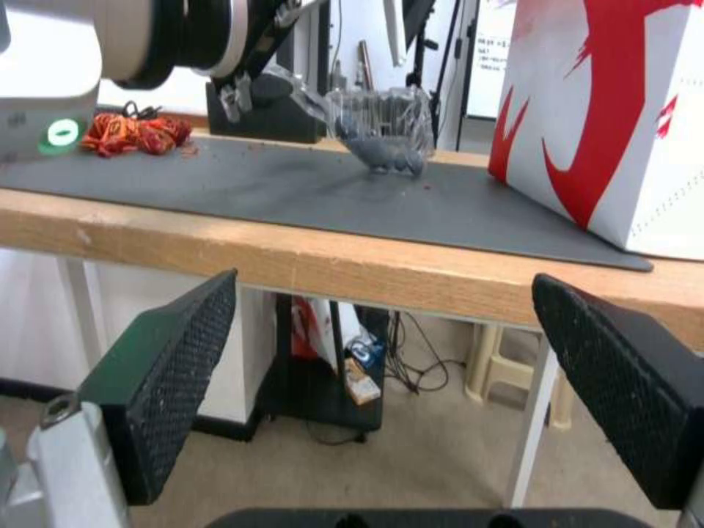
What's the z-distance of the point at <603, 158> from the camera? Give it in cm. Around 29.8 cm.
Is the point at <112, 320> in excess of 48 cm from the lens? Yes
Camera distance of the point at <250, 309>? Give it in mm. 1136 mm or so.
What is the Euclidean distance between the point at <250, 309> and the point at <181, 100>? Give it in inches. Around 19.6 in, point to point.
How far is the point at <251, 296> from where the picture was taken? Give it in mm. Its depth is about 1142 mm.
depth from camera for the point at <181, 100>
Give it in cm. 85.9 cm from the camera.
